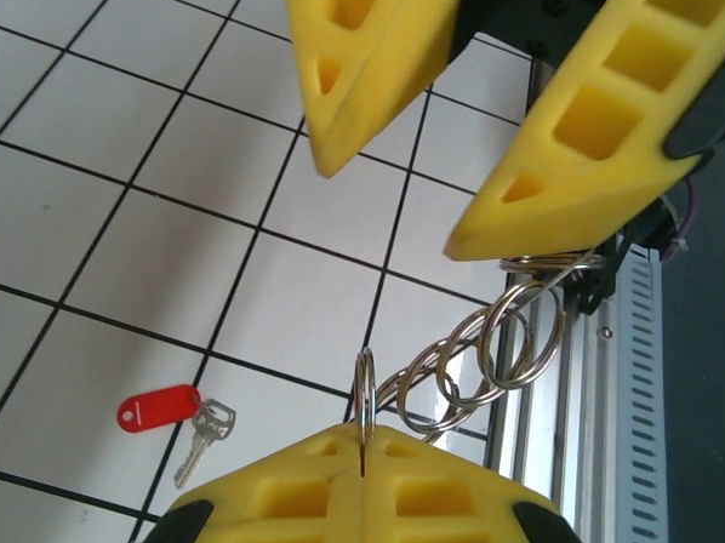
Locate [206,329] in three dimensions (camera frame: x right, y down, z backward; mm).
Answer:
(-104, 39, -318)

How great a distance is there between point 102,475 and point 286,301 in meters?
0.153

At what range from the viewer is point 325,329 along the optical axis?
0.337m

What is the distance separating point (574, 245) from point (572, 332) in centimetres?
31.8

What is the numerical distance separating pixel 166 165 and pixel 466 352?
26.6cm

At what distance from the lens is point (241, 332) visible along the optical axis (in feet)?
1.059

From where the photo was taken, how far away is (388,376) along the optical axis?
1.087ft

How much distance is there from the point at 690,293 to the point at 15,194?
54.8 centimetres

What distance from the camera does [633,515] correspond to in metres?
0.332

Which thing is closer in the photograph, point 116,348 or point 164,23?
point 116,348

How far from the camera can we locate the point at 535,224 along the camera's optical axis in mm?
84

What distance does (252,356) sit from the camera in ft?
1.042

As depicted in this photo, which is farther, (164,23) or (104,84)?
(164,23)

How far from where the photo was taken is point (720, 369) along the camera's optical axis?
1.320ft

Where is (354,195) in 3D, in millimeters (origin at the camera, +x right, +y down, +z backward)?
(-7, -61, -390)

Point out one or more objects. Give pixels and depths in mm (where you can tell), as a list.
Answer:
- rail (597, 394): 365 mm
- small silver key (206, 433): 292 mm
- steel split ring (364, 388)

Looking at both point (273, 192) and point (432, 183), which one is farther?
point (432, 183)

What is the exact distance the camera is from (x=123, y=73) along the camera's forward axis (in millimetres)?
387
